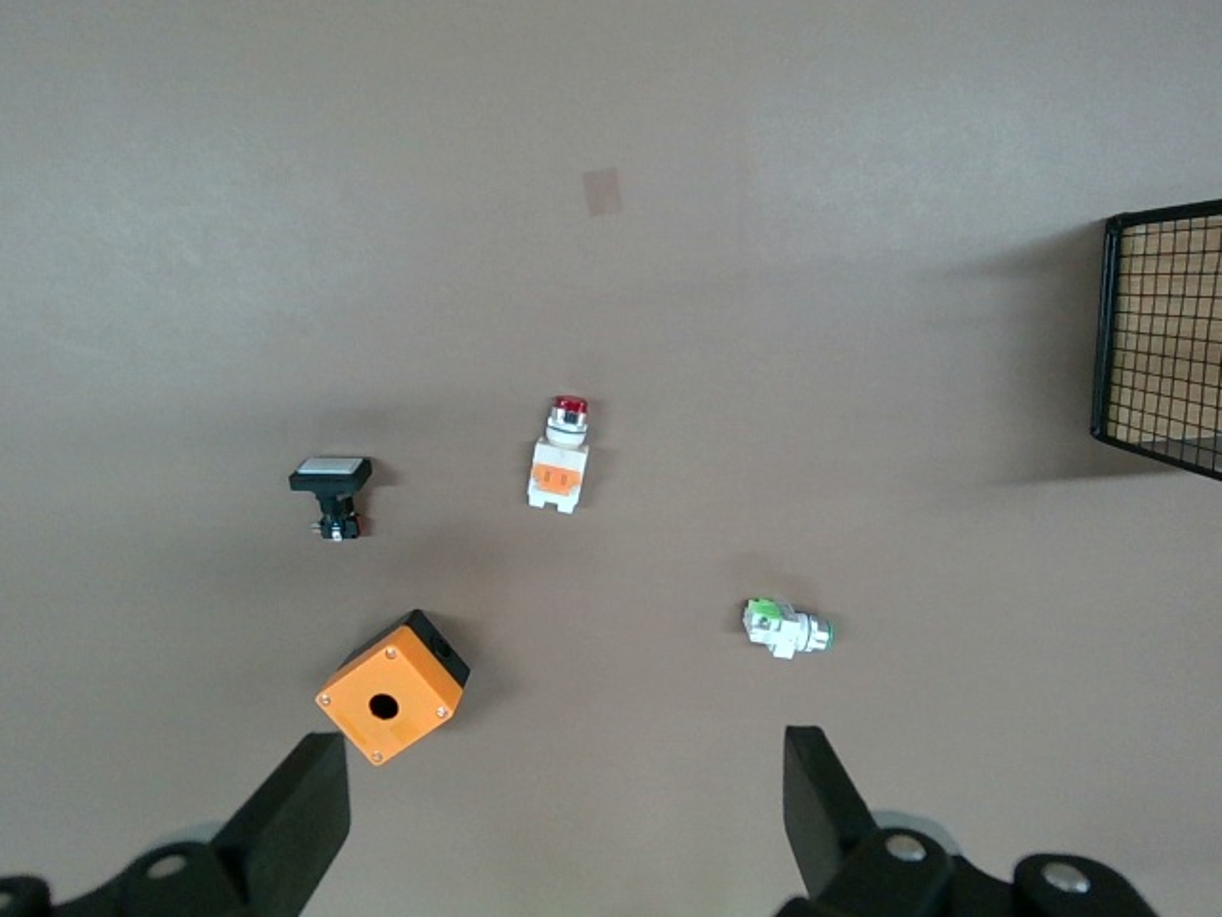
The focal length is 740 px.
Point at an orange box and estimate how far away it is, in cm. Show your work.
Location: (396, 688)
Opposite edges: (362, 648), (430, 731)
Size in the image = √((430 - 362)² + (731 - 648)²) = 107 px
Physical size ≈ 7.9 cm
Distance = focal length × physical size / size in the image = 740 × 7.9 / 107 = 54.6 cm
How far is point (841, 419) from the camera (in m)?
0.542
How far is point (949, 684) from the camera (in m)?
0.596
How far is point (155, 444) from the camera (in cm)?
55.7
